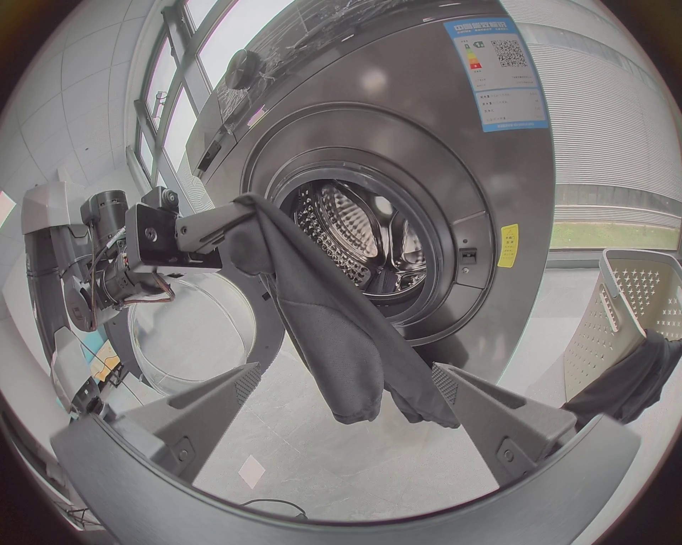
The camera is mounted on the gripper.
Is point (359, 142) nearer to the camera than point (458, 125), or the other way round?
I'd say point (458, 125).
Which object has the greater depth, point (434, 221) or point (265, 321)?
Point (265, 321) is more distant.
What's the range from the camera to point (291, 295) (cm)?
About 13.3 cm.
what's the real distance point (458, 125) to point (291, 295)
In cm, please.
20.6 cm
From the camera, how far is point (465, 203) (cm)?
Close to 16.7 cm.
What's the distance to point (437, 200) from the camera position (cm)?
The depth is 18.5 cm.
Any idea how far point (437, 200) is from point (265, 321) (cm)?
The distance is about 42.6 cm.
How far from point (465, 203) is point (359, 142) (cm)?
Looks like 13.4 cm.
